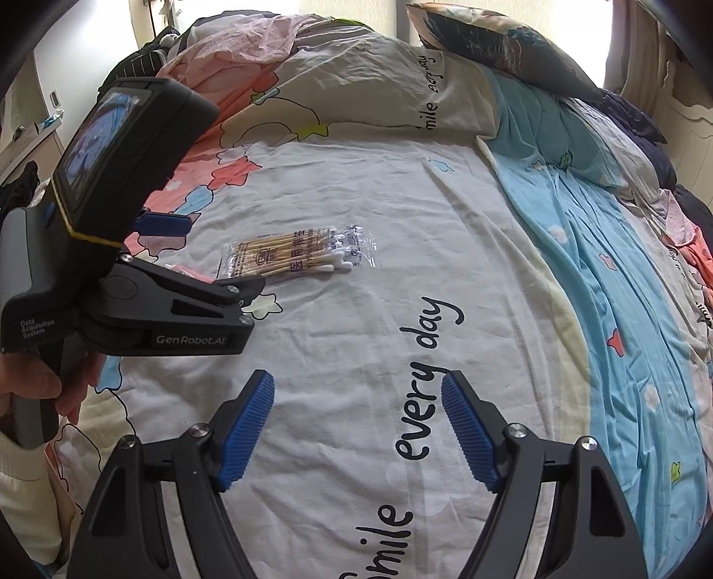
The surface at (420, 367) has a depth from the camera of 170mm.
The depth at the surface at (490, 396) is 157mm.
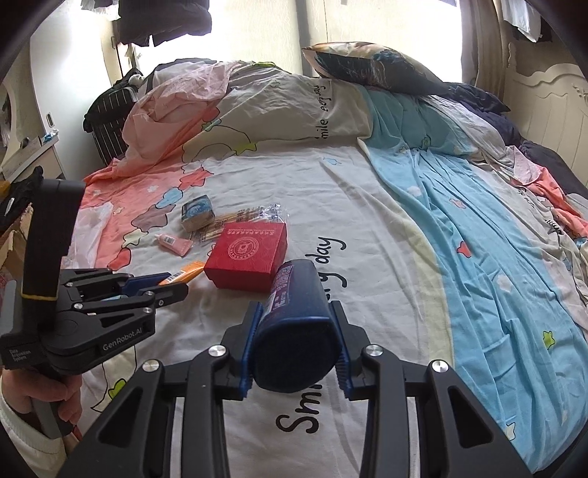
The surface at (341, 121) has a depth from the camera of 449mm.
The depth at the surface at (160, 293) is 165mm.
